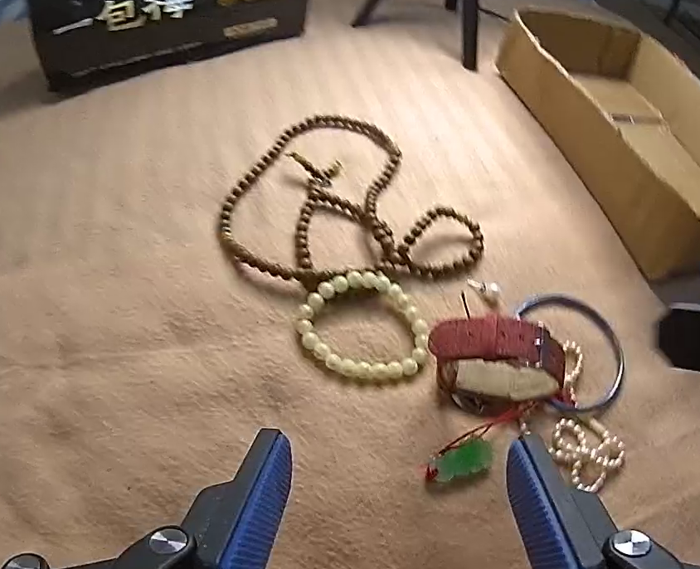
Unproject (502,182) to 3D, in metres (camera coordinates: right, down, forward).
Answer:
(0.102, -0.070, 0.331)

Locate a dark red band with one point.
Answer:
[495,341]

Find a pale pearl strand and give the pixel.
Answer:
[587, 449]

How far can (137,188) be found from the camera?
29.9 cm

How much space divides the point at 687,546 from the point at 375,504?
167 mm

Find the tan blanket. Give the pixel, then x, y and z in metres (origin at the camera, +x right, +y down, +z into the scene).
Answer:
[19, 330], at (-0.179, 0.022, 0.234)

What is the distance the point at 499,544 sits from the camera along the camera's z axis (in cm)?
19.7

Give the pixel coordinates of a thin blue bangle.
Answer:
(614, 362)

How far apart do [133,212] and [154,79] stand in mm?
154

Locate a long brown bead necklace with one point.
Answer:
(342,204)

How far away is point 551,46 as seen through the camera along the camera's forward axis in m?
0.416

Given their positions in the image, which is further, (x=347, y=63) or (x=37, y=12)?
(x=347, y=63)

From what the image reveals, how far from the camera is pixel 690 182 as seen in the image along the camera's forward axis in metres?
0.362

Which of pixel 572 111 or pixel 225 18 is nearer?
pixel 572 111

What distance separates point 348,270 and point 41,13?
311mm

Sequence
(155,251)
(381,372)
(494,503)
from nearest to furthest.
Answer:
(494,503), (381,372), (155,251)

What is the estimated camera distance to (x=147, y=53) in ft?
1.201

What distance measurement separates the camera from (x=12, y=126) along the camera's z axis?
330mm

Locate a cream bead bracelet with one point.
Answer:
[358,325]

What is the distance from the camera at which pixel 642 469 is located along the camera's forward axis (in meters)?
0.220

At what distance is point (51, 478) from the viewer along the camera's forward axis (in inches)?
7.64

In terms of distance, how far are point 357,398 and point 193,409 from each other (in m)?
0.077

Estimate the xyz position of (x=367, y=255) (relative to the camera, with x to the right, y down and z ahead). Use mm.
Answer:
(9, -16, 282)
